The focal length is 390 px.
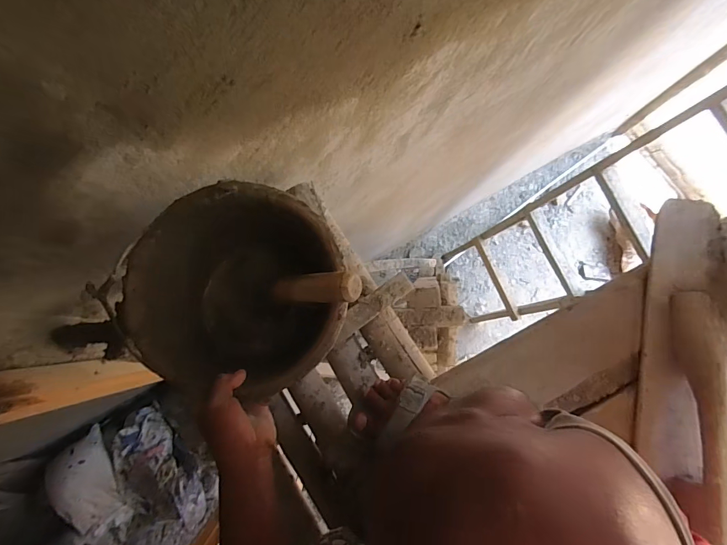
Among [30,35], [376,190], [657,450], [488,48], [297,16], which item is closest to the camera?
[30,35]

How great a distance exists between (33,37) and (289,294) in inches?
11.84

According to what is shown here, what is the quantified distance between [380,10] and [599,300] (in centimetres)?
49.9

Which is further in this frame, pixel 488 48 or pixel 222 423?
pixel 488 48

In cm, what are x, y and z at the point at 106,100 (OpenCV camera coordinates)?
(-24.5, -16.4, 37.0)

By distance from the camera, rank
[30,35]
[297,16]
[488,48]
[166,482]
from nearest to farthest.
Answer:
[30,35], [297,16], [488,48], [166,482]

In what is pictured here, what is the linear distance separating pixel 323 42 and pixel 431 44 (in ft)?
0.677

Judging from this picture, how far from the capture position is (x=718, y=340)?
0.511m

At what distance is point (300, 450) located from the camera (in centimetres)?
65.1

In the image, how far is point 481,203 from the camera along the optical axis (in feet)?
9.121

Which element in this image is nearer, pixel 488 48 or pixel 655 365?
pixel 655 365

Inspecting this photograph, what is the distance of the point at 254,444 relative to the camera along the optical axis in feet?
1.306

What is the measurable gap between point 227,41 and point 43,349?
62.5 cm

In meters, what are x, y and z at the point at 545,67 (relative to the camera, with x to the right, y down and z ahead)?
(0.443, -0.500, 0.948)

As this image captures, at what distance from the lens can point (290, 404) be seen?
0.640 metres

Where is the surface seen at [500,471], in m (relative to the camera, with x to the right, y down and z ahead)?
(0.055, 0.080, 0.157)

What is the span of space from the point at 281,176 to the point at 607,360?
0.607m

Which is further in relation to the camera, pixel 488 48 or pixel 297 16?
pixel 488 48

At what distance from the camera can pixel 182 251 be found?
51.6 centimetres

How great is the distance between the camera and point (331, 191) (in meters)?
0.932

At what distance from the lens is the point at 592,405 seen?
0.564 m

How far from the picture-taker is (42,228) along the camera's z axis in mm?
493

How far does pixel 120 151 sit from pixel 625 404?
738mm
